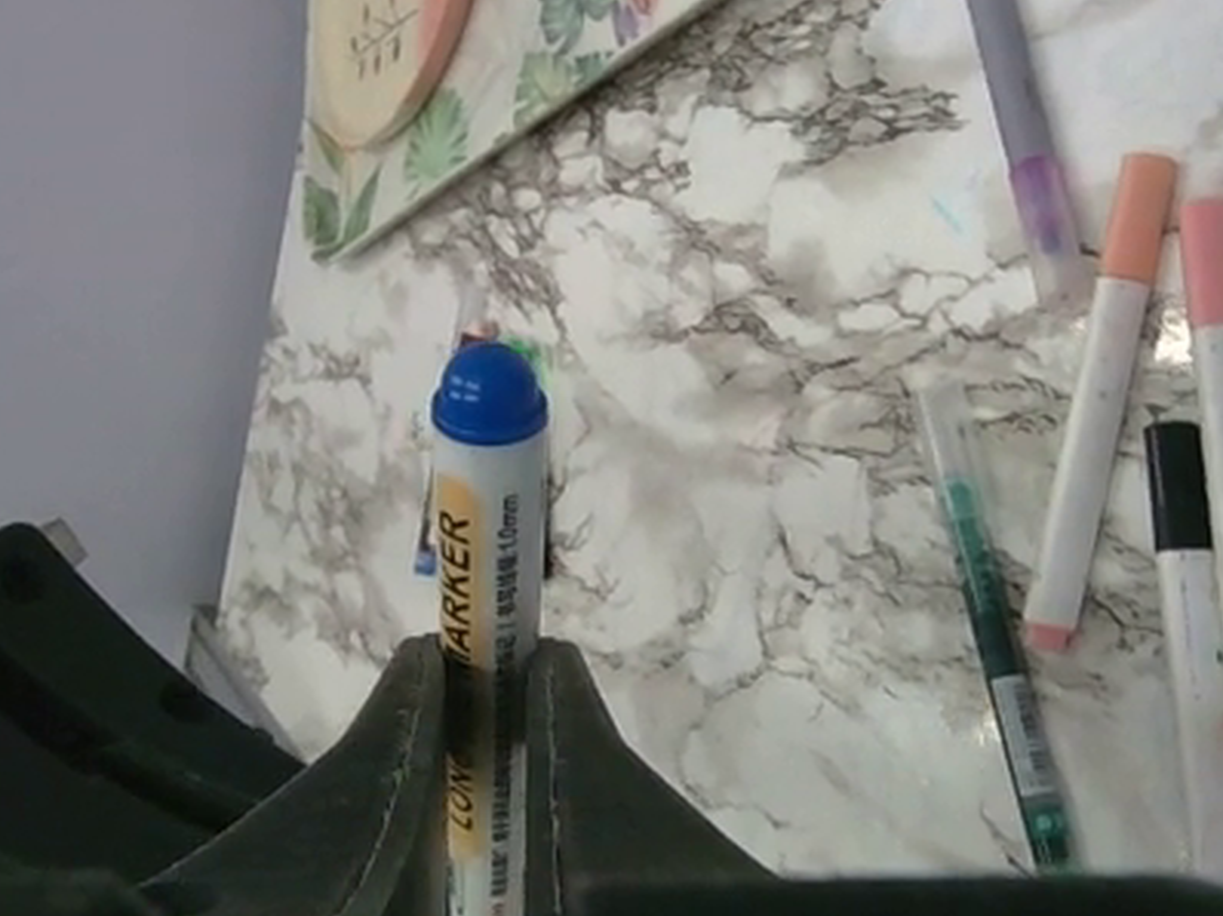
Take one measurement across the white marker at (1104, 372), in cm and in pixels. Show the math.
True size ~ 12.2 cm
Edges: (1042, 650), (1153, 155)
Size in pixels = sqrt((1153 - 1042)**2 + (650 - 155)**2) = 507 px
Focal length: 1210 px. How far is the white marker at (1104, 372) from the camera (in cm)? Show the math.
Distance = focal length * true size / size in pixels = 1210 * 12.2 / 507 = 29.1 cm
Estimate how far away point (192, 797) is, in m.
0.187
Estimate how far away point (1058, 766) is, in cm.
30.2
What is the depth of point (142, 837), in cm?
18.1
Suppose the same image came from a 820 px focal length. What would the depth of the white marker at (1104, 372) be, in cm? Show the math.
Distance = focal length * true size / size in pixels = 820 * 12.2 / 507 = 19.7 cm
